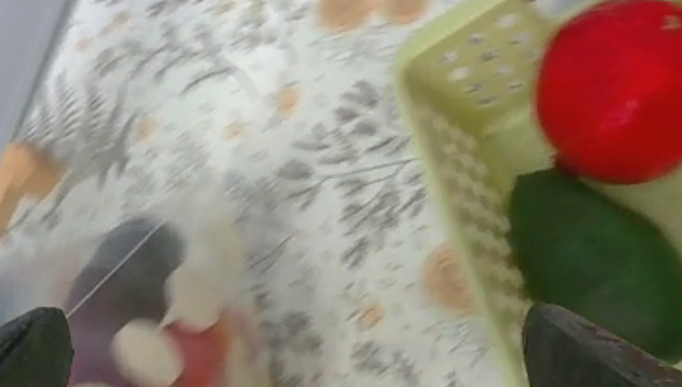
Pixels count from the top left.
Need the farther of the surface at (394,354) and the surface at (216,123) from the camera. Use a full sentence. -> Comparing the surface at (216,123) and the surface at (394,354), the more distant object is the surface at (216,123).
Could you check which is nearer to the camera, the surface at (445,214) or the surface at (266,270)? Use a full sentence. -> Measured from the camera, the closer of the surface at (445,214) and the surface at (266,270) is the surface at (445,214).
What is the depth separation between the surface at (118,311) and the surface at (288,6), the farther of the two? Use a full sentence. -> Behind the surface at (118,311), at a greater camera distance, sits the surface at (288,6), by 175 millimeters.
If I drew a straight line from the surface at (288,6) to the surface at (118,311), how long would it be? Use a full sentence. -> The Euclidean distance from the surface at (288,6) to the surface at (118,311) measures 247 millimeters.
